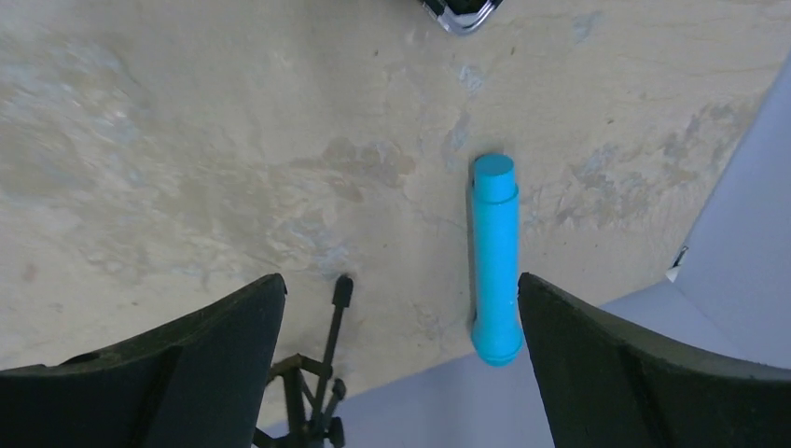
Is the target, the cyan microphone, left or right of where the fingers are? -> right
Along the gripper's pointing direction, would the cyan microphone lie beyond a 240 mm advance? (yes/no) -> No
